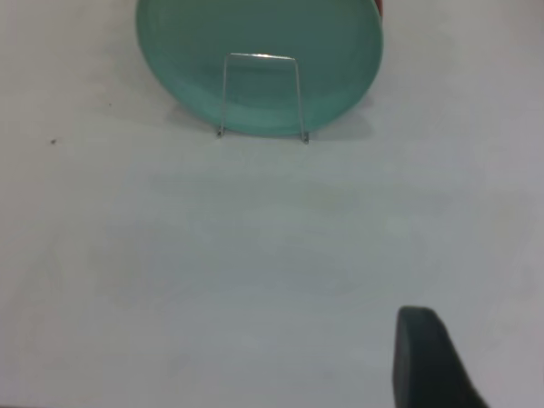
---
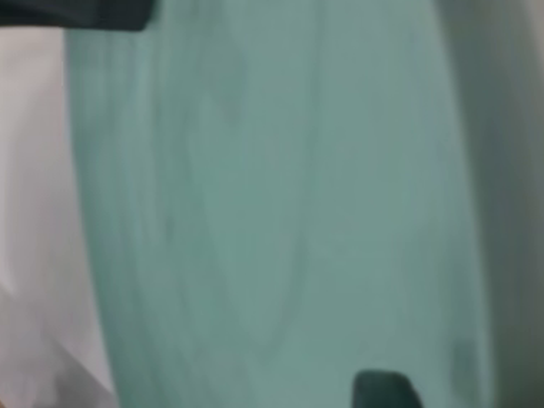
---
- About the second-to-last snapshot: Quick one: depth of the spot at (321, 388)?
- 0.415 meters
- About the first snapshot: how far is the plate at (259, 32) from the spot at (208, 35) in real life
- 0.046 meters
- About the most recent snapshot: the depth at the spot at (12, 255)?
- 0.562 meters
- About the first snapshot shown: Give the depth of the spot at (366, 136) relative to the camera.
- 0.542 meters
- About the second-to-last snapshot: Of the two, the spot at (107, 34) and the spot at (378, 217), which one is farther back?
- the spot at (107, 34)
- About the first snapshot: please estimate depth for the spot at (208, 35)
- 0.506 meters
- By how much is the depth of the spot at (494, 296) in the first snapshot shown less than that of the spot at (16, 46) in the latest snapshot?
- 0.078 meters
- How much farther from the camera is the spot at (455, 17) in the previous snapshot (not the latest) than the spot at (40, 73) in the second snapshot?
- 0.120 meters
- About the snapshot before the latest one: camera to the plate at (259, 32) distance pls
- 0.505 meters
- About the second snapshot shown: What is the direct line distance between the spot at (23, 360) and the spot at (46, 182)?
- 1.150 meters
